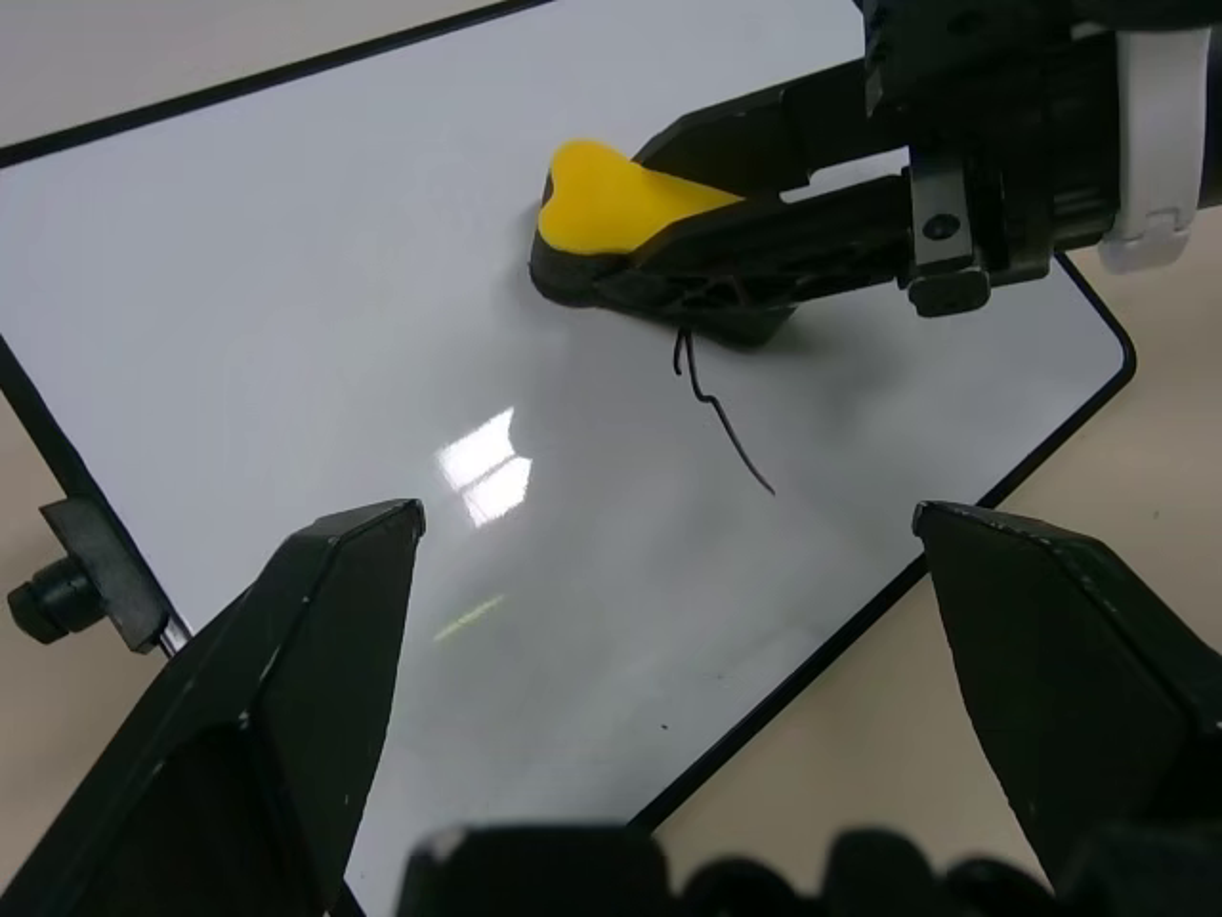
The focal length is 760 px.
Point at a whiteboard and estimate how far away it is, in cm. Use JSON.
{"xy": [273, 316], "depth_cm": 17.1}
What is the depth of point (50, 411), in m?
0.145
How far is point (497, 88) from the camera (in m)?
0.212
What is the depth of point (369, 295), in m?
0.181
